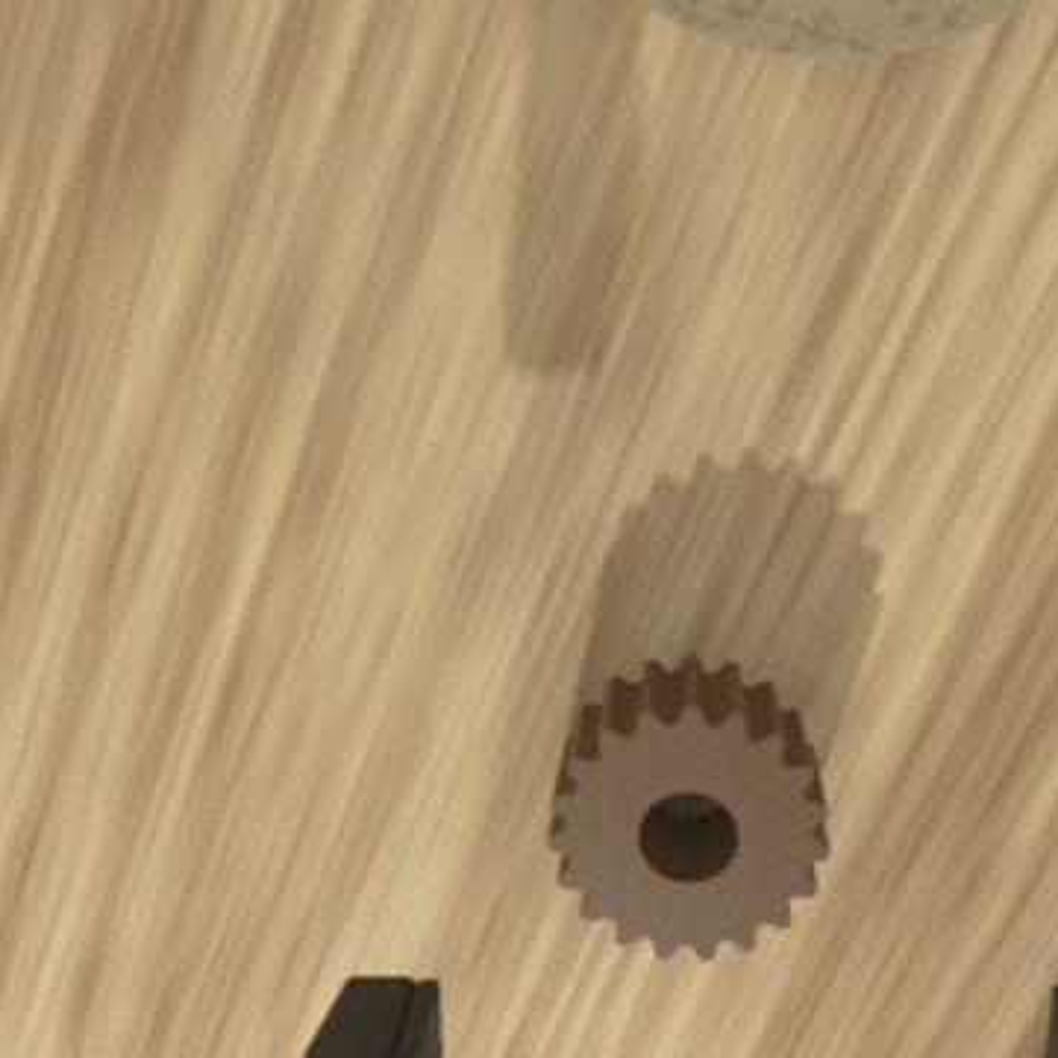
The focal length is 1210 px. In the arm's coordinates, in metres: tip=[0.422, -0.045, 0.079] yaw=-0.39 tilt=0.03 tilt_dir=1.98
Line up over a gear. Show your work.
Gear: pixel (689, 853)
Where the gripper would land: (736, 898)
Gap right in the picture ≈ -0.006 m
Gap up in the picture ≈ 0.002 m
Picture right, in the arm's axes = (cos(yaw), sin(yaw)) = (cos(-0.39), sin(-0.39)) = (0.925, -0.380)
Picture up, in the arm's axes = (-sin(yaw), cos(yaw)) = (0.380, 0.925)
Move = gap right × picture right + gap up × picture up = -0.006 × (0.925, -0.380) + 0.002 × (0.380, 0.925) = (-0.005, 0.004) m
Target = tip + move = (0.422, -0.045) + (-0.005, 0.004) = (0.417, -0.041) m
Distance to move = √((-0.005)² + 0.004²) = 0.006 m
Lined up to begin with (within 0.02 m)? 0.006 < 0.02, so yes
